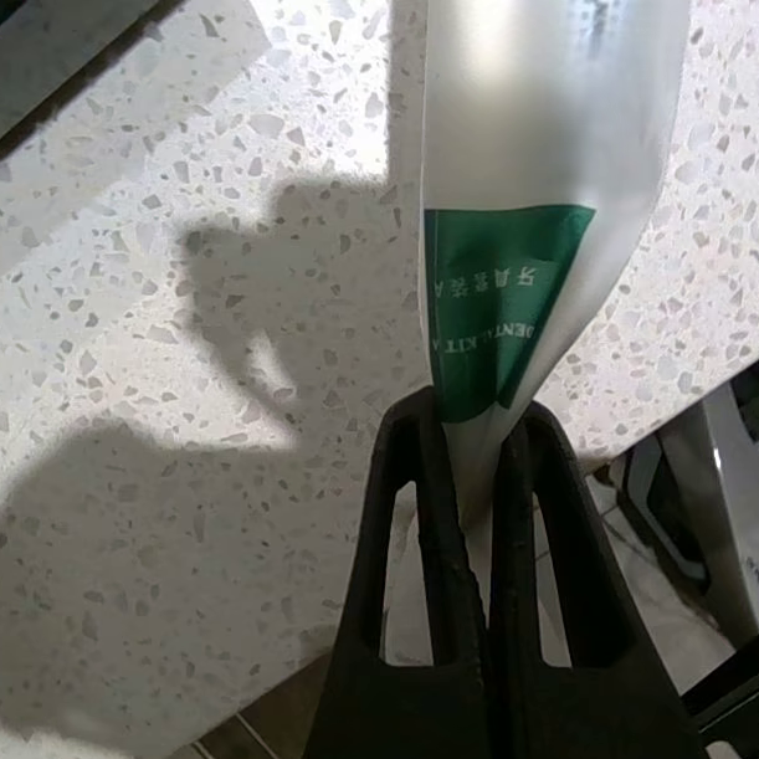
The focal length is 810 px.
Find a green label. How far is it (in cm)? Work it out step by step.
Pixel: (502, 252)
Opposite edges: (508, 210), (515, 389)
Span in pixels = √((515 − 508)² + (389 − 210)²) = 179 px
Physical span ≈ 2.7 cm
Distance from the camera = focal length × physical span ÷ span in pixels = 810 × 2.7 ÷ 179 = 12.2 cm
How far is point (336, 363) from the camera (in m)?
0.200
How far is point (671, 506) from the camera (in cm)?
90.9
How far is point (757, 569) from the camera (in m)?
0.893
